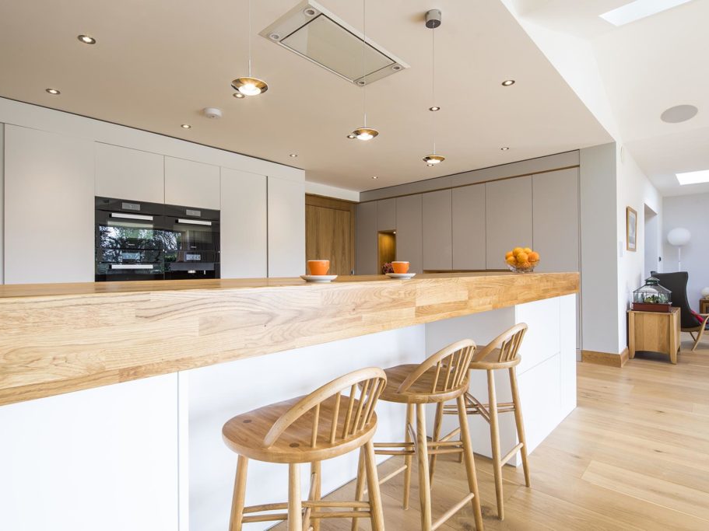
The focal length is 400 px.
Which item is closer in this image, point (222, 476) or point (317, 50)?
point (222, 476)

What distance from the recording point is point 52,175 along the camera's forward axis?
329 centimetres

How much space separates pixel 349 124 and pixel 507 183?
265 centimetres

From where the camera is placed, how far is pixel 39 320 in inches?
25.6

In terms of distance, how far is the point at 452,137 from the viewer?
4.25 m

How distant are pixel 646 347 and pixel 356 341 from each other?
14.7 feet

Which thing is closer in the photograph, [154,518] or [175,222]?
[154,518]

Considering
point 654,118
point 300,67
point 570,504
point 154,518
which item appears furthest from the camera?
point 654,118

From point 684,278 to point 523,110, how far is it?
12.1 feet

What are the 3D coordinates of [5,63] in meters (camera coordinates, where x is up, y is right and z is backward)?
(1.32, -2.29, -2.58)

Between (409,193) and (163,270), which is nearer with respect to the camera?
(163,270)

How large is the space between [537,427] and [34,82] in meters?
4.16

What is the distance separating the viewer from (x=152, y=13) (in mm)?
2117

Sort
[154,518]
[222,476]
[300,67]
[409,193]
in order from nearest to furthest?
[154,518] → [222,476] → [300,67] → [409,193]

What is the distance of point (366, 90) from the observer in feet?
10.0

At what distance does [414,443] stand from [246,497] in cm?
70

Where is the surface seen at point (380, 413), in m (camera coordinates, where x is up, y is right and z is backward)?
(-0.81, 0.14, -2.17)

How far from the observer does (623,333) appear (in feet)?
15.6

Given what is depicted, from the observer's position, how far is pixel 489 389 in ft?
6.13

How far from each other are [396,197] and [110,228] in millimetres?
4305

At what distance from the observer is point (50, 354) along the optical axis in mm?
662

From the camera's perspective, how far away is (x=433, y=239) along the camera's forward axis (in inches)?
244

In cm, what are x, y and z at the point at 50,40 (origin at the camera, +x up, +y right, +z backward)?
(133, -180, -233)
